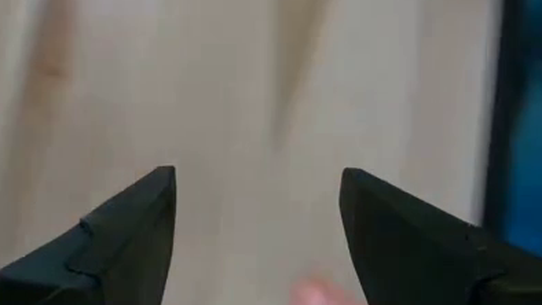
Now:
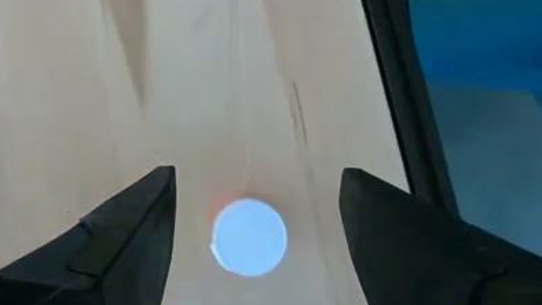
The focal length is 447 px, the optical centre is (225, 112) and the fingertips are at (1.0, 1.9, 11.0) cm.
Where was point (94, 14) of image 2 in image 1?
[265, 22]
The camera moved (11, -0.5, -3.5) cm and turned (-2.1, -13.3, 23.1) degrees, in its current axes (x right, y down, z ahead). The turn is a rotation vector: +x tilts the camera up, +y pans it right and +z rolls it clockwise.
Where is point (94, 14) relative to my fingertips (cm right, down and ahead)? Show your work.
In image 1: (265, 22)
Lens distortion: small
Without the rotation = (265, 22) rotated by (2.1, 13.3, -23.1) degrees = (327, -29)
Parallax in x = 327 - 94 = 233 px
Pixels from centre = 327 - 225 = 102 px
Depth = (focal length · move right - pixels from centre · move ahead) / parallax = (447 · 11 - 102 · (-3.5)) / 233 = (4917 - (-357)) / 233 = 5274 / 233 = 22.6 cm
Right of the camera = (x - centre x) · depth / focal length = (94 - 225) · 22.6 / 447 = -6.6 cm
Down from the camera = (y - centre y) · depth / focal length = (14 - 112) · 22.6 / 447 = -5.0 cm
From the fingertips = (right, down, depth) - fingertips = (-6.6, -5.0, 22.6) - (1.0, 1.9, 11.0) = (-7.6, -6.9, 11.6) cm
Between the fingers? no
